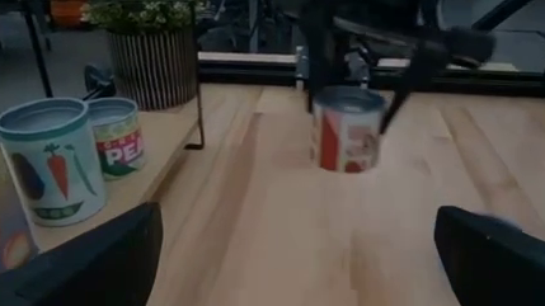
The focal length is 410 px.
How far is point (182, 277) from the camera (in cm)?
33.8
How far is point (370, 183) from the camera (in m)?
0.458
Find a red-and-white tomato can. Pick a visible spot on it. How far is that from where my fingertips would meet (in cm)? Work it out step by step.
Where the fingertips would meet: at (308, 228), depth ≈ 11.0 cm
Red-and-white tomato can: at (346, 132), depth ≈ 36.1 cm
Forward = object depth − fingertip depth = 36.1 − 11.0 = 25.1 cm
Right of the fingertips ≈ 5.6 cm
Down from the fingertips ≈ -4.0 cm
Straight-line distance = √(forward² + right² + down²) = √(25.1² + 5.6² + (-4.0)²) = 26.0 cm
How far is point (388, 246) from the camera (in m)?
0.370
